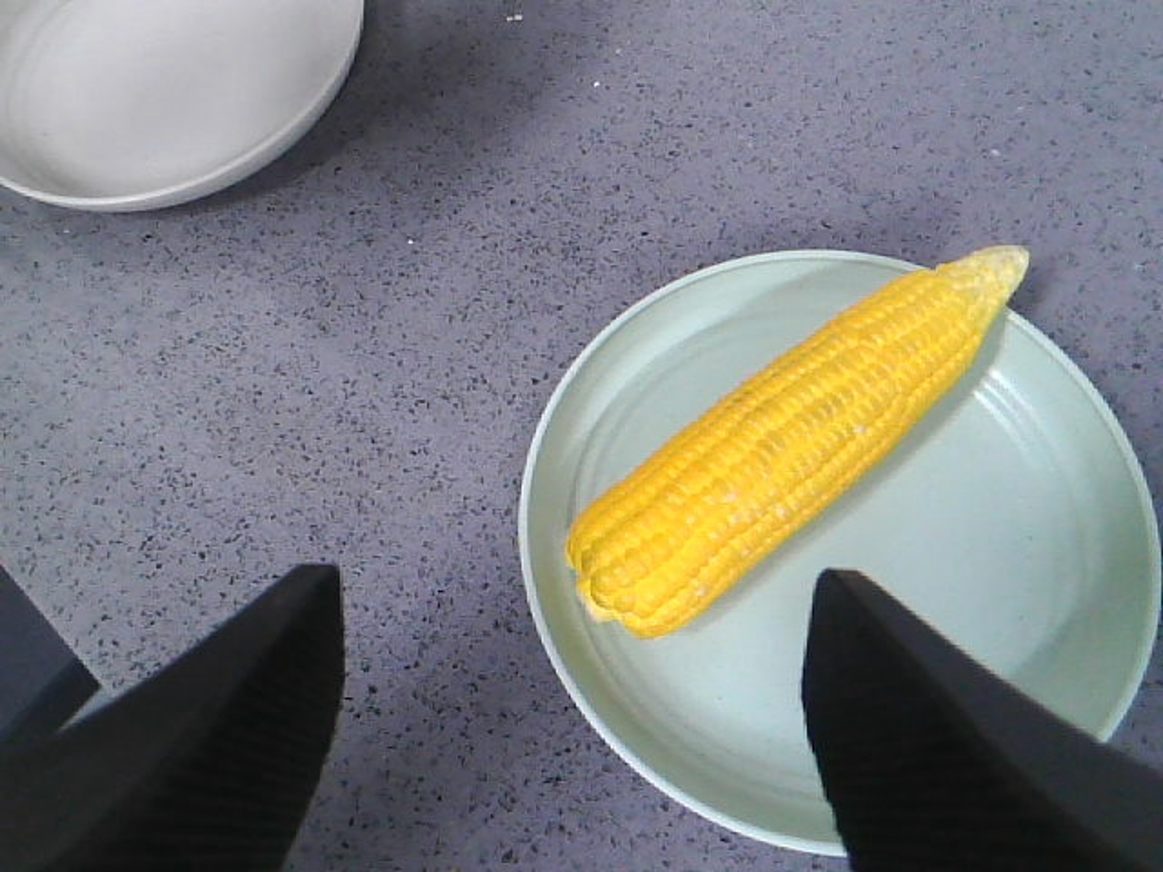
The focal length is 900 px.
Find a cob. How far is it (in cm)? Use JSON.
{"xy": [664, 544], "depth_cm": 25.2}
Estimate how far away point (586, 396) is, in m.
0.310
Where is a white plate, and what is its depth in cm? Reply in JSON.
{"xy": [1007, 522], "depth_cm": 29.2}
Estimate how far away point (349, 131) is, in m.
0.399
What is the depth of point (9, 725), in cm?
31.1
